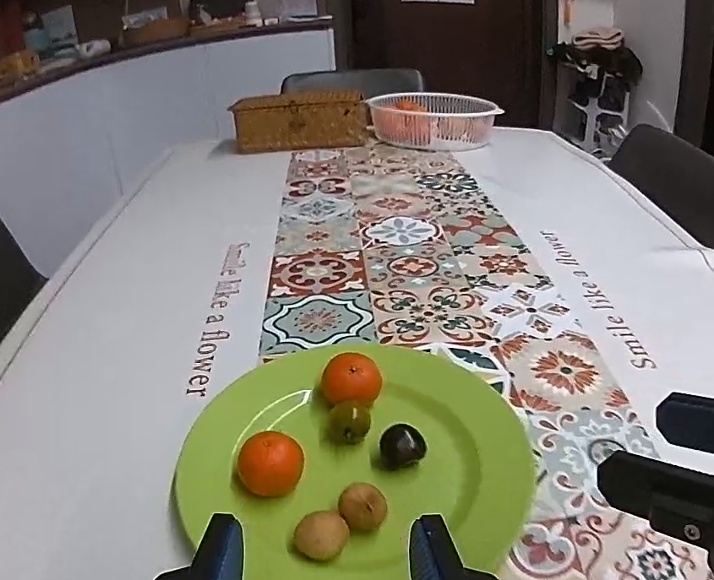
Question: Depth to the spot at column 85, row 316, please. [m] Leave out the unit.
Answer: 0.50

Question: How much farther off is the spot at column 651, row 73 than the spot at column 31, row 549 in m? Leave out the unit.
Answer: 1.49

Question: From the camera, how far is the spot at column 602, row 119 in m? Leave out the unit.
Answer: 1.94

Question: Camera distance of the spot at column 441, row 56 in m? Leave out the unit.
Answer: 2.23

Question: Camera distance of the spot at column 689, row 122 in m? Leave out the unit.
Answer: 1.58

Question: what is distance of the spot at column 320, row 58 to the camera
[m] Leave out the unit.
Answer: 1.80

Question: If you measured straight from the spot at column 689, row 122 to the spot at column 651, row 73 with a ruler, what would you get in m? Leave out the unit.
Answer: 0.31

